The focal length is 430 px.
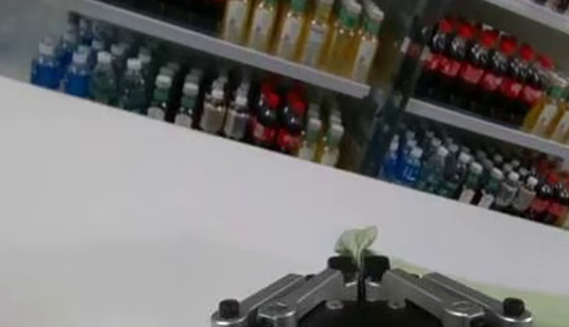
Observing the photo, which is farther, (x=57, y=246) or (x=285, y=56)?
(x=285, y=56)

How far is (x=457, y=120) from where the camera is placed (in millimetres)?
1227

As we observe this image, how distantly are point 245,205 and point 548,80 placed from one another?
123.8 centimetres

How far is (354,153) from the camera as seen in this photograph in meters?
1.25

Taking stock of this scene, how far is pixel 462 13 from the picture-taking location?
1.38 m

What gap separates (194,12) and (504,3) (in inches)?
33.32

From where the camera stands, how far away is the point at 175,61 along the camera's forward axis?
1.35 metres

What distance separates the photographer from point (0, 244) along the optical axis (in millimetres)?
307

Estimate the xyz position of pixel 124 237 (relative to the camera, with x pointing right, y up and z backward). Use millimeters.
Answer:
(-119, -56, -339)

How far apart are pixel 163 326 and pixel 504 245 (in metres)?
0.39

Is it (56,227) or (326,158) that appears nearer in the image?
(56,227)

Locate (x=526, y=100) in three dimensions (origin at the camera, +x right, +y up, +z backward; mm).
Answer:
(755, 195, -1246)

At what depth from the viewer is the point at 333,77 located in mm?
1184

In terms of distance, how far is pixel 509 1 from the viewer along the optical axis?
111.0 cm

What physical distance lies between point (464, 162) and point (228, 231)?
1.12m

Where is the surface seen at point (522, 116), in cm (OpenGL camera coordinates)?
(76.5, 15.1, -128.7)

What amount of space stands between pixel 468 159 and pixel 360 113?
1.286 ft

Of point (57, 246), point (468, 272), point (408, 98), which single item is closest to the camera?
point (57, 246)

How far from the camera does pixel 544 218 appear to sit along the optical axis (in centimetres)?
140.2

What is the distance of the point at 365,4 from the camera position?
1209 millimetres

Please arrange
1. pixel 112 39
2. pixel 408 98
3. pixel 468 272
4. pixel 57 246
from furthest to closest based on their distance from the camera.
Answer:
1. pixel 112 39
2. pixel 408 98
3. pixel 468 272
4. pixel 57 246

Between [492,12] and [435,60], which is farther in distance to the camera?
[492,12]

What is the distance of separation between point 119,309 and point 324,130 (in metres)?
1.08
